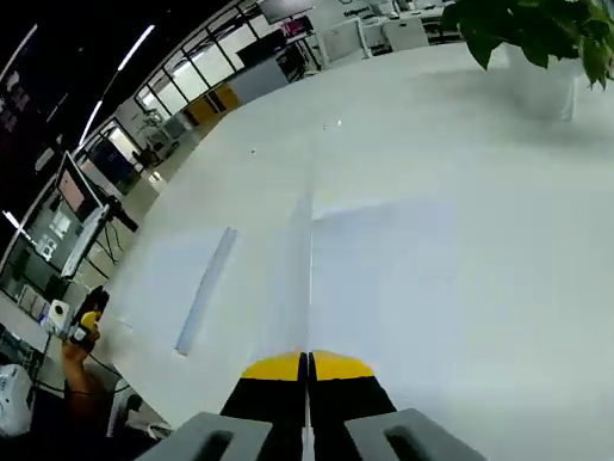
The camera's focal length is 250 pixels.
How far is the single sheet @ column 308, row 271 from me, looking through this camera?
291 mm
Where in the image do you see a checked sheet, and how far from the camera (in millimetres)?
not in view
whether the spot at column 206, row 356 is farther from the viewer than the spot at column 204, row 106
no
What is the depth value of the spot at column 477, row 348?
153 mm
